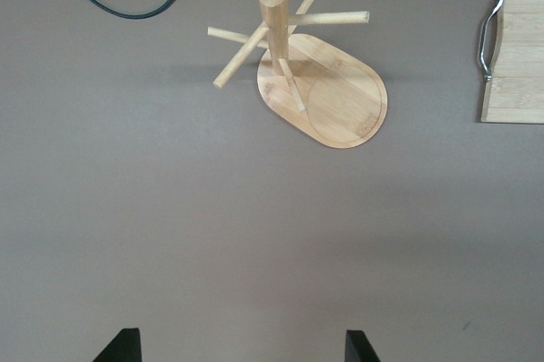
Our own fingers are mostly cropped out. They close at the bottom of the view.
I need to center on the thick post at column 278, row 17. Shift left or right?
Right.

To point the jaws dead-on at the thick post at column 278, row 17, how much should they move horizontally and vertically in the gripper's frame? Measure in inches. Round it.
1 in to the right; 9 in up.

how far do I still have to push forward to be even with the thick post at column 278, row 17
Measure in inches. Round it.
About 6 in.

